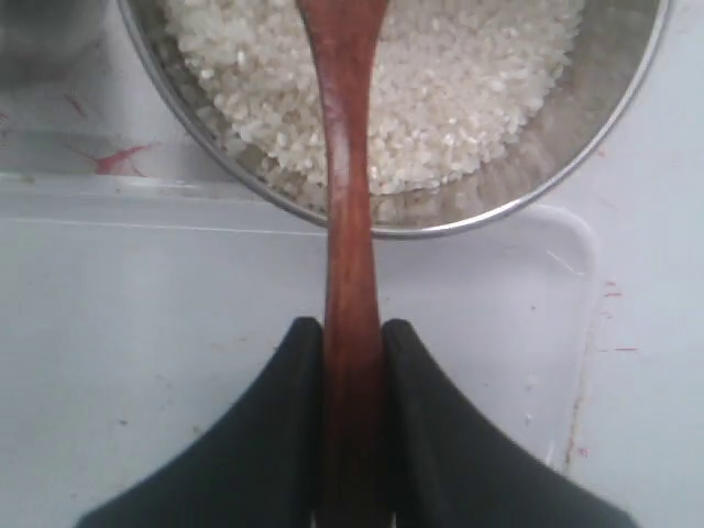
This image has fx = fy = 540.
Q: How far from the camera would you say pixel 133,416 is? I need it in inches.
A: 8.1 inches
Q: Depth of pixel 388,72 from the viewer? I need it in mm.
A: 161 millimeters
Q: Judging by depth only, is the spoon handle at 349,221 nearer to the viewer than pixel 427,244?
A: yes
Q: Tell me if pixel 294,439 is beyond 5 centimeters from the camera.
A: yes
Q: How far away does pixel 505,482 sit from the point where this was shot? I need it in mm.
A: 64 millimeters
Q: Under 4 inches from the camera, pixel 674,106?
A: no
